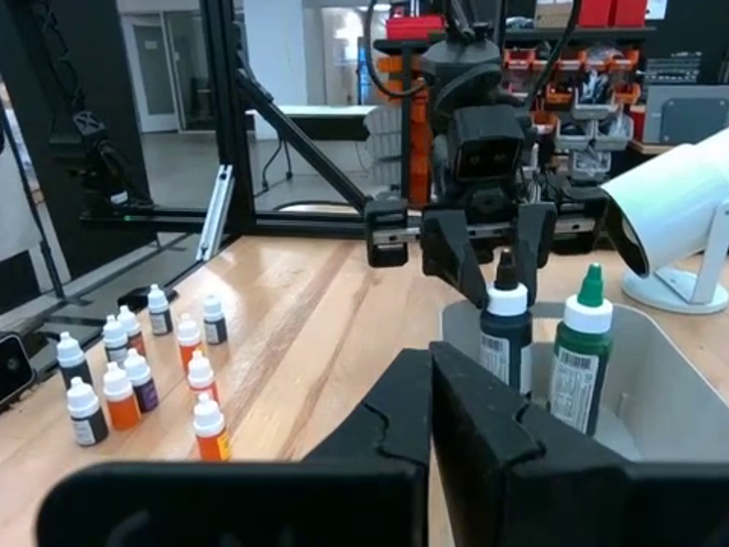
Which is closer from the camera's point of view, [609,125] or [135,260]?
[609,125]

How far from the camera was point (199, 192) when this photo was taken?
341.0 cm

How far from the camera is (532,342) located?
1.089 feet

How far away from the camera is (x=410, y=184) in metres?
2.647

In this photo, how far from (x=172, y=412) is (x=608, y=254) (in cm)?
56.2

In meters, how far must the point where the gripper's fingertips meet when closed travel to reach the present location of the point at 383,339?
0.356

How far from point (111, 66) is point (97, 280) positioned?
1.198m

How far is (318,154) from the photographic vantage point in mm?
697

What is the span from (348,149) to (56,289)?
2.214m

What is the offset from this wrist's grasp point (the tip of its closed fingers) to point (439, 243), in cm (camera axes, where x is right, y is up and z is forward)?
(4.0, 4.0, 24.3)

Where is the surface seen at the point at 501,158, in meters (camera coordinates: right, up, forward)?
(0.100, 0.083, 0.355)

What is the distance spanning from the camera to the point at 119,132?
2.871 meters

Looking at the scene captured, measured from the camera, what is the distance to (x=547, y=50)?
1.976 m

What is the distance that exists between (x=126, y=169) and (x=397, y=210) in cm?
63.3

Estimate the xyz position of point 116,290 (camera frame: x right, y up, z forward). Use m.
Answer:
(-1.301, -0.092, 2.614)

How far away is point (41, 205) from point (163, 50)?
8.881ft

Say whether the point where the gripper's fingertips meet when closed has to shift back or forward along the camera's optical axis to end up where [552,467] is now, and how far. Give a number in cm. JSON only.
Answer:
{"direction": "back", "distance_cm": 5.3}

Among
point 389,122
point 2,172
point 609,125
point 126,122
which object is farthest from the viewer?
point 126,122

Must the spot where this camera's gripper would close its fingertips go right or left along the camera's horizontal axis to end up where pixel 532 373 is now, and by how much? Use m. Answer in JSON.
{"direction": "right", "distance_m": 0.103}

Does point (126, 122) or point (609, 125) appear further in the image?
point (126, 122)

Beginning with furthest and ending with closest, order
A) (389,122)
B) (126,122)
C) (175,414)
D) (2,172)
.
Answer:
(126,122) > (389,122) > (2,172) > (175,414)

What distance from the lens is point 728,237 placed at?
0.450 meters

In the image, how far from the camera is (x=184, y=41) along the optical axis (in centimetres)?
450.5

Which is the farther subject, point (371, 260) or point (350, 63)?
point (350, 63)

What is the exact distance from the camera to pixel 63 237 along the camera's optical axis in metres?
2.536

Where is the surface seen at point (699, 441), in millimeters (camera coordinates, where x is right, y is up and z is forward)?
(176, -88, 251)

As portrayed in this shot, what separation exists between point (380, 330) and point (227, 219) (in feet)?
1.185
